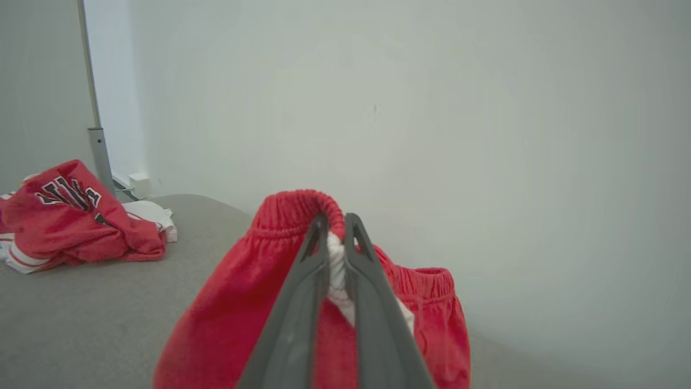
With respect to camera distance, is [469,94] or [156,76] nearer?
[469,94]

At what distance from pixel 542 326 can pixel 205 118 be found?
3.168ft

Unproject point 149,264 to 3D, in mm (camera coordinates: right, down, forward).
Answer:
(-264, 66, 351)

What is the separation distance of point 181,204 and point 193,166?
38.9cm

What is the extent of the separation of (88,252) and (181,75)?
0.706 m

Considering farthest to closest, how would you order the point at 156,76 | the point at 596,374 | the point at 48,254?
1. the point at 156,76
2. the point at 596,374
3. the point at 48,254

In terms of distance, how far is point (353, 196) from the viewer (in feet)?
1.909

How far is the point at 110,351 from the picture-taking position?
237 mm

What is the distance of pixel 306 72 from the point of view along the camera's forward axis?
57.1 centimetres

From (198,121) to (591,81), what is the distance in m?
0.921

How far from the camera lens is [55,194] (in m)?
0.318

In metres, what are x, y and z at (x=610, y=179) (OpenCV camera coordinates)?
(0.374, -0.051, 0.359)

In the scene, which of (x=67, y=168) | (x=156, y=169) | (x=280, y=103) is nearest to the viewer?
(x=67, y=168)

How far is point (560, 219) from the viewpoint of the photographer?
1.316ft

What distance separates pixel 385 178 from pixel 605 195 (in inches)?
13.46

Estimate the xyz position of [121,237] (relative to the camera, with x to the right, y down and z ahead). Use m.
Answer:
(-0.292, 0.029, 0.337)

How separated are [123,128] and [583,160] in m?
1.356

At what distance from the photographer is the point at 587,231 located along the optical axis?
1.270 feet

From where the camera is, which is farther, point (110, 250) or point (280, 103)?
point (280, 103)

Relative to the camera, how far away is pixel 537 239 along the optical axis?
42.4 centimetres

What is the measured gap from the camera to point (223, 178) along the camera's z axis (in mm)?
814

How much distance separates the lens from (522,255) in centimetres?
44.1

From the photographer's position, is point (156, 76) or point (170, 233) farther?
point (156, 76)
